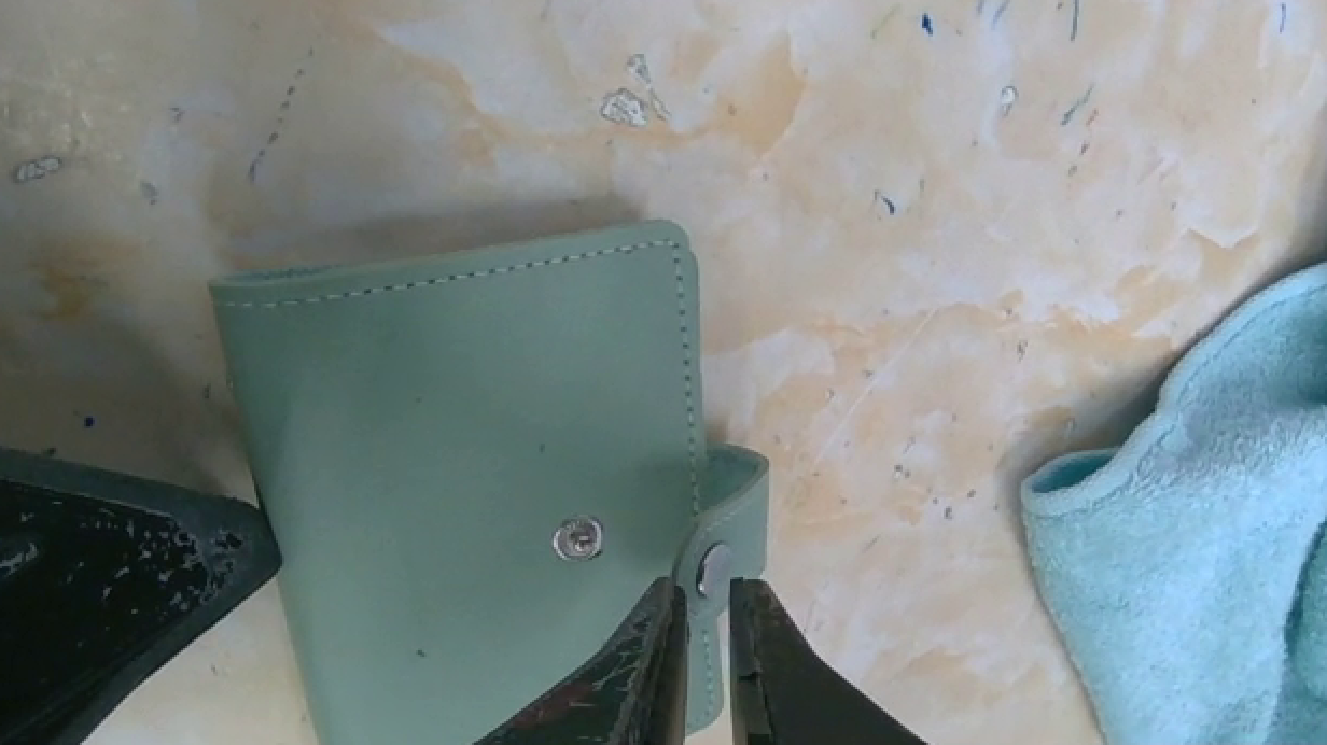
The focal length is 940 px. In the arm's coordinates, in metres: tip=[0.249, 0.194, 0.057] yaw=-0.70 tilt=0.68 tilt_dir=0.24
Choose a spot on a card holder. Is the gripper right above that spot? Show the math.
Card holder: pixel (449, 461)
Going straight down, the gripper lands at: (652, 535)
Offset right in the image ≈ -0.035 m
Offset up in the image ≈ 0.019 m
Image right, in the arm's axes = (cos(yaw), sin(yaw)) = (cos(-0.70), sin(-0.70)) = (0.765, -0.644)
Image up, in the arm's axes = (-sin(yaw), cos(yaw)) = (0.644, 0.765)
Move = offset right × image right + offset up × image up = -0.035 × (0.765, -0.644) + 0.019 × (0.644, 0.765) = (-0.015, 0.037) m
Target = tip + move = (0.249, 0.194) + (-0.015, 0.037) = (0.234, 0.231) m
Distance to move = √((-0.015)² + 0.037²) = 0.040 m
Lined up (within 0.02 m)? 0.040 ≥ 0.02, so no
